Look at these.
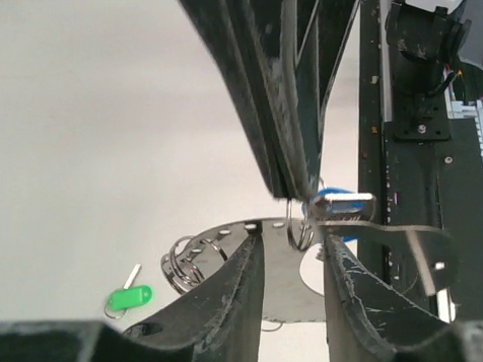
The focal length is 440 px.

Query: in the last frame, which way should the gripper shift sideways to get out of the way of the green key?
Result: Right
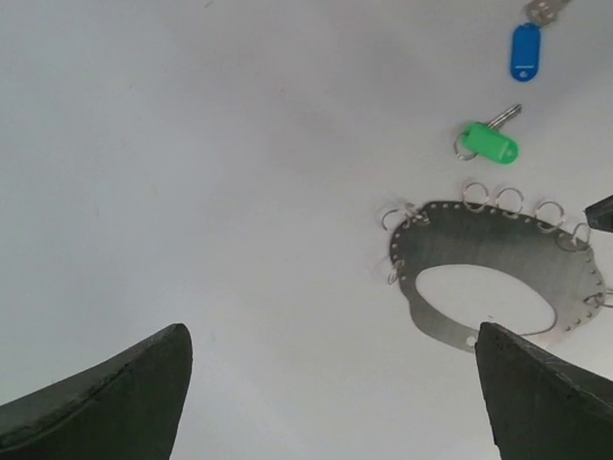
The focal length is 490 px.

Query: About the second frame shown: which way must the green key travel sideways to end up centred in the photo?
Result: Left
